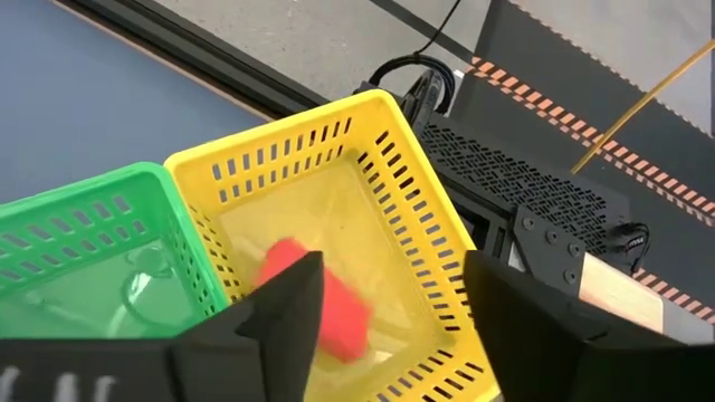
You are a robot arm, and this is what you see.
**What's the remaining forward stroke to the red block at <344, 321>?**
5 cm.

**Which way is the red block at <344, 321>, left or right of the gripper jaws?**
Hmm, left.

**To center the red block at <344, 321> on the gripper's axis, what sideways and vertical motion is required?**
Move the gripper 2 cm to the left and 6 cm down.

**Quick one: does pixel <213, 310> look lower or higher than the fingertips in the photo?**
In the photo, pixel <213, 310> appears lower than the fingertips.

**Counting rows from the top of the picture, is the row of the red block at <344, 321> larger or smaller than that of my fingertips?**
The row number is larger for the red block at <344, 321>.

